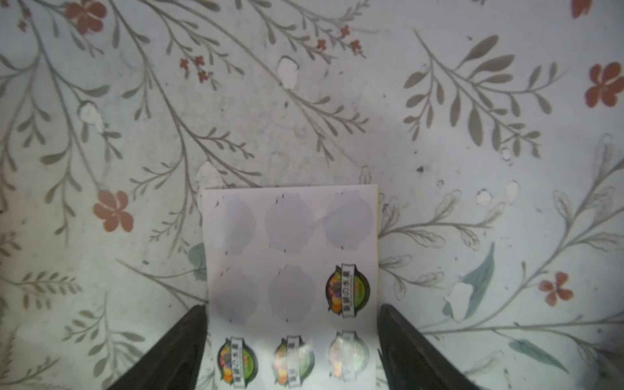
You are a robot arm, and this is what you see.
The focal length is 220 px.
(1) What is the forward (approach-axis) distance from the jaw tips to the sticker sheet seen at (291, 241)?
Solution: About 1.1 cm.
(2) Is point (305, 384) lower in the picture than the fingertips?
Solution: Yes.
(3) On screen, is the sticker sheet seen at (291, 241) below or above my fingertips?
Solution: Above.
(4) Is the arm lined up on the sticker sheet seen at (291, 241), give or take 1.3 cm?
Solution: No.
